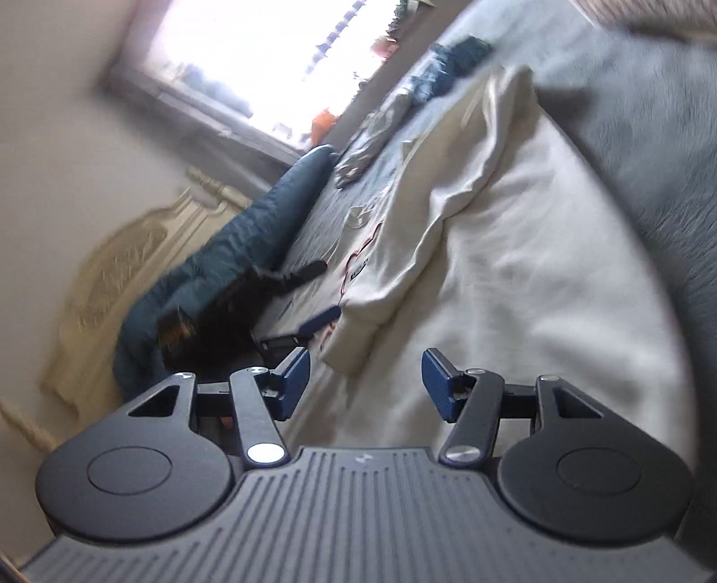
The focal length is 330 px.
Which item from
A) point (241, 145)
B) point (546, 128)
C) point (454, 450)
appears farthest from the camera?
point (241, 145)

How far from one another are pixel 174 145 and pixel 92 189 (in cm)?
79.4

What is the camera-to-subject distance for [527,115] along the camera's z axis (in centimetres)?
24.3

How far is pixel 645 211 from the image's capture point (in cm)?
11.4

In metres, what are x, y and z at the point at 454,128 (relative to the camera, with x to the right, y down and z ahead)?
(0.098, -0.164, 0.328)

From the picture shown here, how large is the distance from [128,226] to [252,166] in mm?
1091

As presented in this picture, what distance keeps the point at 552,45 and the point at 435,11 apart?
1956 mm

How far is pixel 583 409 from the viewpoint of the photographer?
0.226 ft

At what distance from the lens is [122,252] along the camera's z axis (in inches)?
53.07

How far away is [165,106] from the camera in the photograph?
1.978 metres

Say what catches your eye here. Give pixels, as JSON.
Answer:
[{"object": "sleeve", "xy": [448, 189]}]

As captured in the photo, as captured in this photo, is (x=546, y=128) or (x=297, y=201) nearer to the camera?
(x=546, y=128)

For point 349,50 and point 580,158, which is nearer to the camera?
point 580,158

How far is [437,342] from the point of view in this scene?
207mm

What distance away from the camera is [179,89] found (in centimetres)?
197.5

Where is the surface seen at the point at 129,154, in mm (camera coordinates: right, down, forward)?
(-1607, -865, 1757)

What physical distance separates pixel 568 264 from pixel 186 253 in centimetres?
180.8

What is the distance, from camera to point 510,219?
0.680 ft
